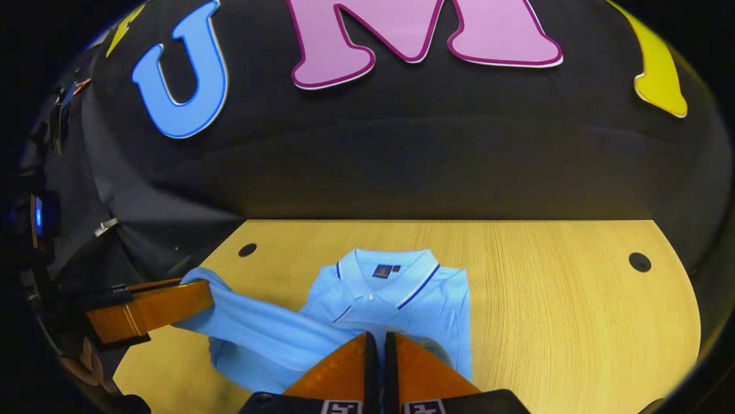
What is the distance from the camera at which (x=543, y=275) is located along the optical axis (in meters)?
0.299

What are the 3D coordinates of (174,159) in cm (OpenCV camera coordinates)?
(-47.9, -14.5, 46.6)

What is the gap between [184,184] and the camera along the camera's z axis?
1.731 ft

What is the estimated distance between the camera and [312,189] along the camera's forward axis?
1.629ft

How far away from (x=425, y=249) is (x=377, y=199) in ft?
0.474

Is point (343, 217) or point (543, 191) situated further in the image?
point (343, 217)

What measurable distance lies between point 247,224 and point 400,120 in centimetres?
59.2

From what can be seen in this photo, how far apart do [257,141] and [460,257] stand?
43.2 cm

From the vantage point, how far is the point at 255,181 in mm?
510

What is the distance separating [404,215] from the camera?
0.498 m

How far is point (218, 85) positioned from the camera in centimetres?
31.1

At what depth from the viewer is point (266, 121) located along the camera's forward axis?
0.370 metres

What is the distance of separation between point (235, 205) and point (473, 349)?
64.7 cm

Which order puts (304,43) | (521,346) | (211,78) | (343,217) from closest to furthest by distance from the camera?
(521,346), (304,43), (211,78), (343,217)

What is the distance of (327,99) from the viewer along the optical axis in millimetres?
326

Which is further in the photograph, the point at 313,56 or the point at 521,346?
the point at 313,56

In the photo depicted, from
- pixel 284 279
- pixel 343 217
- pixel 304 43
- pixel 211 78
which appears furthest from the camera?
pixel 343 217

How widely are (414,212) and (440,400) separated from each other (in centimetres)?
43.8

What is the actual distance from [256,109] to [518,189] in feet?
1.527

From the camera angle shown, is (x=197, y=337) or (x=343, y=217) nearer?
(x=197, y=337)

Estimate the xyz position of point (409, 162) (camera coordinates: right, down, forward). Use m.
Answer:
(0.067, -0.082, 0.389)

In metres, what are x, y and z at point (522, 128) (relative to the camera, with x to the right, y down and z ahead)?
(0.216, -0.132, 0.283)

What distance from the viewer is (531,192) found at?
360mm
